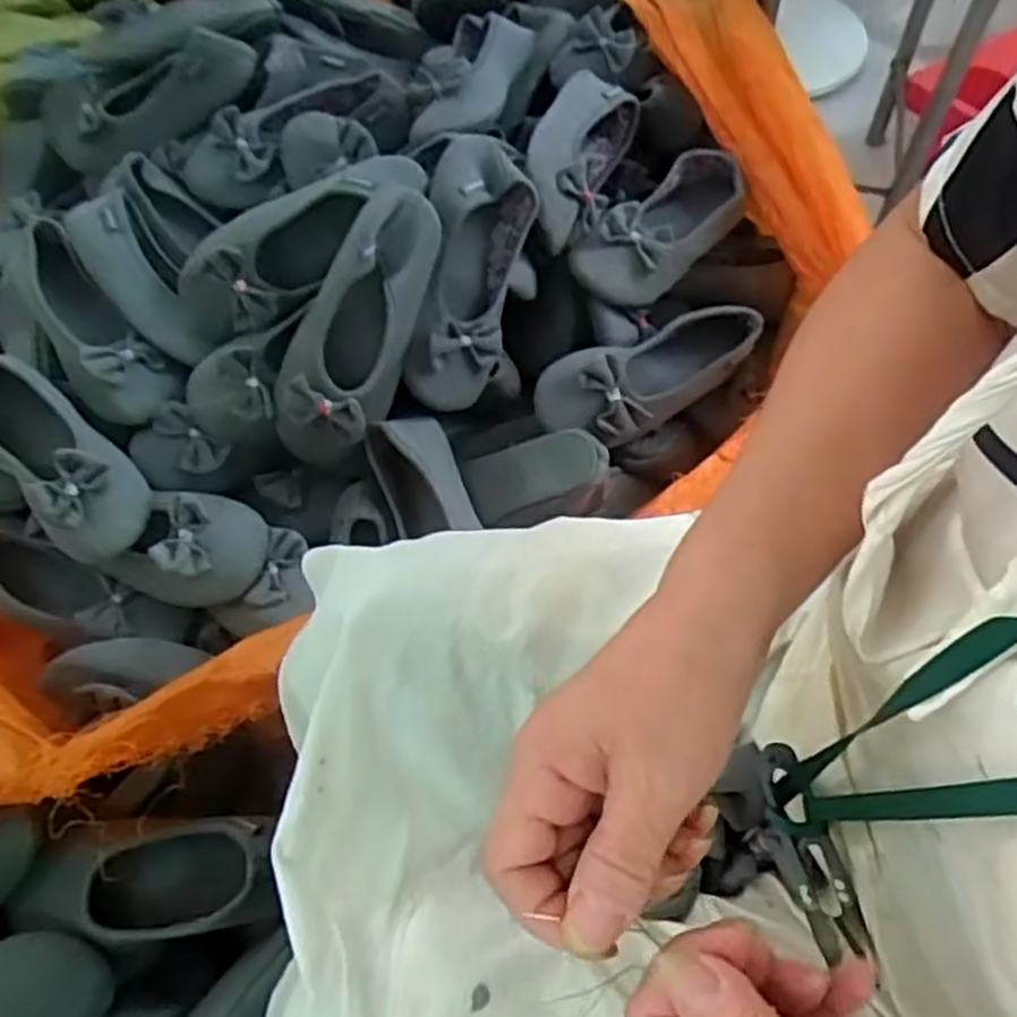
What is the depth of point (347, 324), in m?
0.688
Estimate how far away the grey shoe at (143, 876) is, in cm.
63.7
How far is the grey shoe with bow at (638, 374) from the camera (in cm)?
81.0
